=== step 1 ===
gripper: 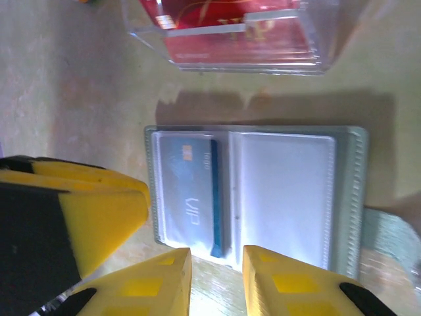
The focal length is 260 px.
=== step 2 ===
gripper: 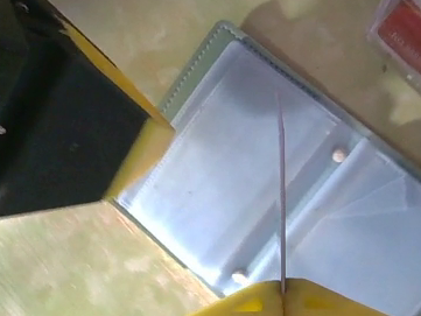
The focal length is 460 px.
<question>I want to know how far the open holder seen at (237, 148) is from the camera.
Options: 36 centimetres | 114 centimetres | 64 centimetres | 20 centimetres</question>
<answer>20 centimetres</answer>
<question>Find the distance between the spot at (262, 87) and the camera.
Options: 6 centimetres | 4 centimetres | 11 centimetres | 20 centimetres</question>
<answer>20 centimetres</answer>
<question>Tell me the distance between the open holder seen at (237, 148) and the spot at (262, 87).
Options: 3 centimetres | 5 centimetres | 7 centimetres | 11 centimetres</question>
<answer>3 centimetres</answer>
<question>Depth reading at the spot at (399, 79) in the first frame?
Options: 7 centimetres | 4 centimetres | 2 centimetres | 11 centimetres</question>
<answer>11 centimetres</answer>
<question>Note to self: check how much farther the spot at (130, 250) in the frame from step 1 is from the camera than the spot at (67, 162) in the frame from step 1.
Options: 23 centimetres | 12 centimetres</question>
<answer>12 centimetres</answer>
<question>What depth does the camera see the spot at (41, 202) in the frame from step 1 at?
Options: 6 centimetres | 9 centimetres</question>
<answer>9 centimetres</answer>
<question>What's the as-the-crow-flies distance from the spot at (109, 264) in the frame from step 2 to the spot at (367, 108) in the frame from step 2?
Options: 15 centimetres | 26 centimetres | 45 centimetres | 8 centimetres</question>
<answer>15 centimetres</answer>
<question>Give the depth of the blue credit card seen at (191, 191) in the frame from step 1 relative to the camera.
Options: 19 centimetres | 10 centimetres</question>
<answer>19 centimetres</answer>
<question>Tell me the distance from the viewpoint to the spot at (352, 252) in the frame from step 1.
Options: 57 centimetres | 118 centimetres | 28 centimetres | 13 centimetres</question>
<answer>13 centimetres</answer>
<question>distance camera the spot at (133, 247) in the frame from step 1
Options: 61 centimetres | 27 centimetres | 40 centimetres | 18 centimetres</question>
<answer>27 centimetres</answer>
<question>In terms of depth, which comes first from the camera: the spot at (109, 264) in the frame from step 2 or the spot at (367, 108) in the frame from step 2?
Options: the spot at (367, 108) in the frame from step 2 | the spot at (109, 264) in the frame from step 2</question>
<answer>the spot at (367, 108) in the frame from step 2</answer>
